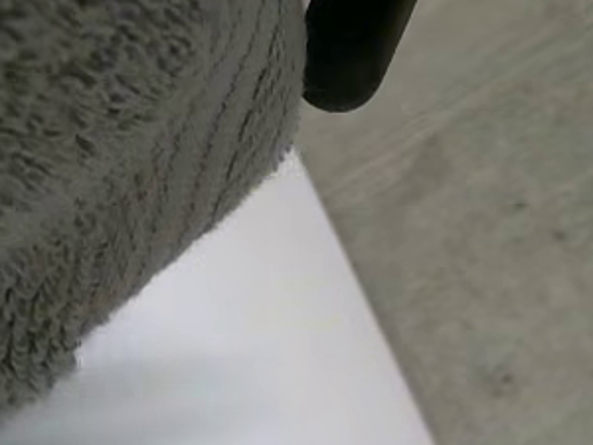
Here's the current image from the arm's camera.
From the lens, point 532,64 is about 61.2 cm away.
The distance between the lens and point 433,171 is 65.1 cm.
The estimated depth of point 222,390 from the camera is 45.9 cm.
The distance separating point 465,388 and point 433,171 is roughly 17.8 cm.
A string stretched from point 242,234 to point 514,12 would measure 28.9 cm.
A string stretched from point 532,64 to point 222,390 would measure 35.7 cm.
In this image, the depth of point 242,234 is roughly 56.2 cm.
